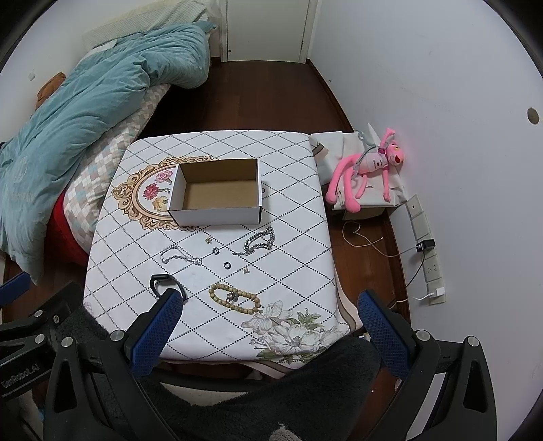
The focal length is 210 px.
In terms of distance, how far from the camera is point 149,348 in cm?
6.7

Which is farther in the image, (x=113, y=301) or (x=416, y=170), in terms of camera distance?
(x=416, y=170)

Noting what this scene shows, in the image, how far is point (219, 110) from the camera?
126.2 cm

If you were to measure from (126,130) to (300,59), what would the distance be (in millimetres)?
2111

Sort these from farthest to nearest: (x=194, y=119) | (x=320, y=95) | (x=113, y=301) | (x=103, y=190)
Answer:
(x=320, y=95), (x=194, y=119), (x=103, y=190), (x=113, y=301)

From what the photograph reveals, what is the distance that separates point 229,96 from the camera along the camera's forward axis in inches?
53.20

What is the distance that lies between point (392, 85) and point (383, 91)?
3.44 inches

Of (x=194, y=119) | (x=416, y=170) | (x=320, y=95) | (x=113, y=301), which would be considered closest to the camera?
(x=113, y=301)

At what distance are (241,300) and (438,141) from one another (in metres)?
0.791

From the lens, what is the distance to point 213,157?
0.505 m

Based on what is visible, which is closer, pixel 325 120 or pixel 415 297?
pixel 415 297

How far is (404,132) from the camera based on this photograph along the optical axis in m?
0.684

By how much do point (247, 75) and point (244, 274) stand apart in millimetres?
1898

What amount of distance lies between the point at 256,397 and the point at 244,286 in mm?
215

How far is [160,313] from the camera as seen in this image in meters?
0.083

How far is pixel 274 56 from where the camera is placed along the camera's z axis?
168.3cm

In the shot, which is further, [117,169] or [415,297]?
[415,297]

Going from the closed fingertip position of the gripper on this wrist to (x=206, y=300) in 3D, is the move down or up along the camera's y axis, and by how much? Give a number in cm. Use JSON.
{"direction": "down", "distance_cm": 9.4}

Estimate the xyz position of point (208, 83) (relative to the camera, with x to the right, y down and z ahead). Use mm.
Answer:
(-540, -1285, 1443)

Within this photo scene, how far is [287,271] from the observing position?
399mm

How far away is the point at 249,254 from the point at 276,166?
0.234 m

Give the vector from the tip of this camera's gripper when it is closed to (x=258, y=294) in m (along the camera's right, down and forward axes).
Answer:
(-0.022, 0.082, 0.247)

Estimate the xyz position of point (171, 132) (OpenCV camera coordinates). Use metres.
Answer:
(-0.647, -0.644, 1.153)

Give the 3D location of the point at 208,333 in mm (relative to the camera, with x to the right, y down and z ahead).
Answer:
(-112, 188, 338)

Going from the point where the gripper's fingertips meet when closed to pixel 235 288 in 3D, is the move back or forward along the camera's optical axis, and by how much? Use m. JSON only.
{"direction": "forward", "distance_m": 0.243}

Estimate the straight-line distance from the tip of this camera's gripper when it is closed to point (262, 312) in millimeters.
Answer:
260

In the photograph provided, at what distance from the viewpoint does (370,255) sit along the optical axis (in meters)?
0.893
